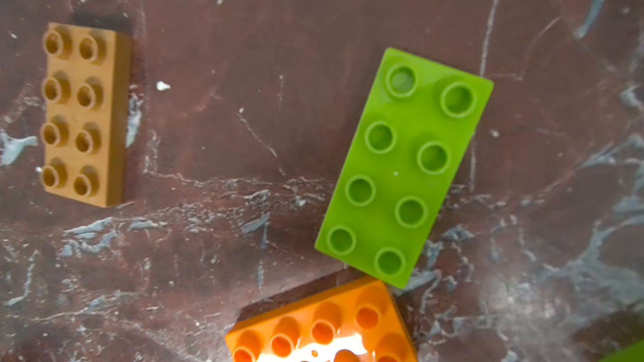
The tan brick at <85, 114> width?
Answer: 1.4 inches.
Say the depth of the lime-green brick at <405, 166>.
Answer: 4.0 inches.
